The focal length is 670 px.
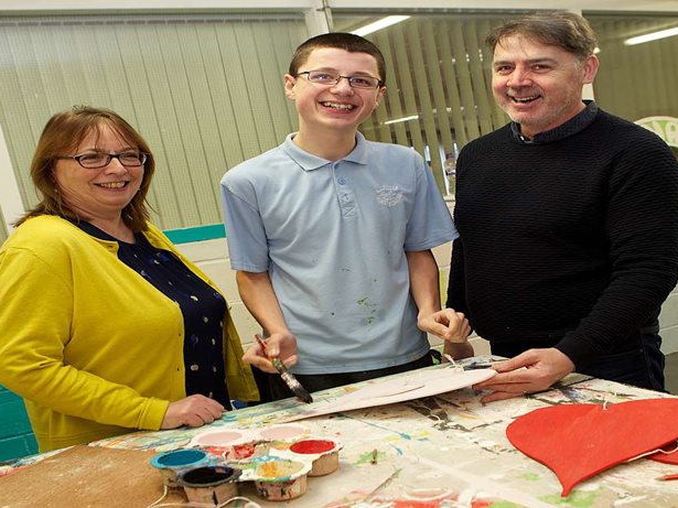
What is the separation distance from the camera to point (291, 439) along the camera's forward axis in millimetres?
1090

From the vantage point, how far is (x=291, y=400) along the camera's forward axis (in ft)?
4.71

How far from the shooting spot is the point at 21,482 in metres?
1.08

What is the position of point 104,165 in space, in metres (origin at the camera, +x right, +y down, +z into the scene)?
(-0.52, -0.20, 1.48)

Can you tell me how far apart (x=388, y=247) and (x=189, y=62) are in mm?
1734

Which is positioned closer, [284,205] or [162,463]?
[162,463]

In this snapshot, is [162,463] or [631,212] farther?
[631,212]

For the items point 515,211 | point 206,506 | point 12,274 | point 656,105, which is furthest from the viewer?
point 656,105

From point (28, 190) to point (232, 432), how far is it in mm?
1962

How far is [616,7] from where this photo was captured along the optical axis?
13.5ft

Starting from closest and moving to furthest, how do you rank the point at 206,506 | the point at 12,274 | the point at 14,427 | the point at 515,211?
the point at 206,506, the point at 12,274, the point at 515,211, the point at 14,427

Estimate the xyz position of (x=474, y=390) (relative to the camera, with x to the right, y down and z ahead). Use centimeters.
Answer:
(26, 26, 130)

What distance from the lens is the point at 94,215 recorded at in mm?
1531

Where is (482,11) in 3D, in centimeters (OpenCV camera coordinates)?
(78, -133, 369)

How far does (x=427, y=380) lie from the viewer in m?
1.36

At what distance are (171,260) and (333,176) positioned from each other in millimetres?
447

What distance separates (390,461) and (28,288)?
762mm

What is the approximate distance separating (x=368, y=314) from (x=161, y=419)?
54 centimetres

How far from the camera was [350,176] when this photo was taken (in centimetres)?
165

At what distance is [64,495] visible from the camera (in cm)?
100

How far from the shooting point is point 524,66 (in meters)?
1.48

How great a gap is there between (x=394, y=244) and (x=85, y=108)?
790mm

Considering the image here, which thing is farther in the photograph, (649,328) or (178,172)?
(178,172)
